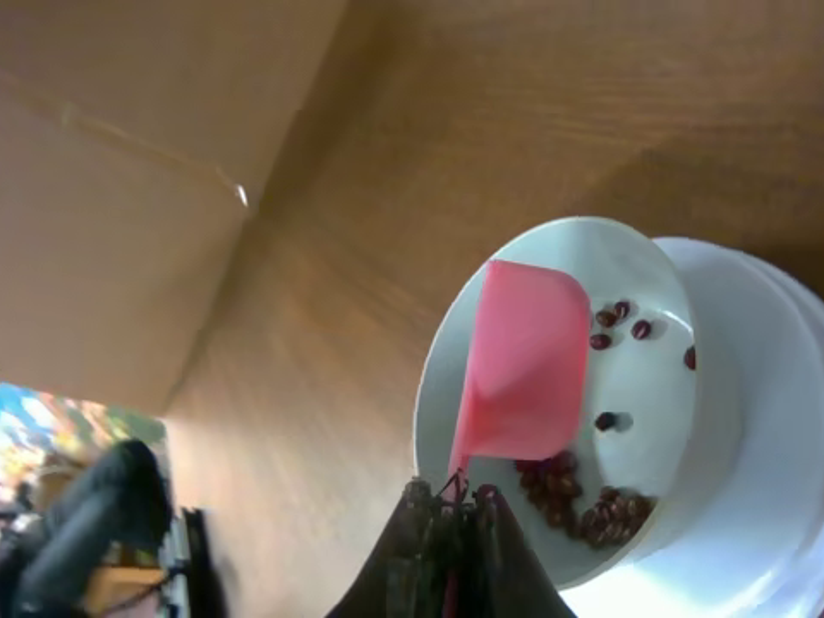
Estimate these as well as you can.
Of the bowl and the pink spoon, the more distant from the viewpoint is the bowl.
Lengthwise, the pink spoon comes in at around 4 cm.
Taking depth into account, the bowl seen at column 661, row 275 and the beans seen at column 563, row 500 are 9 cm apart.
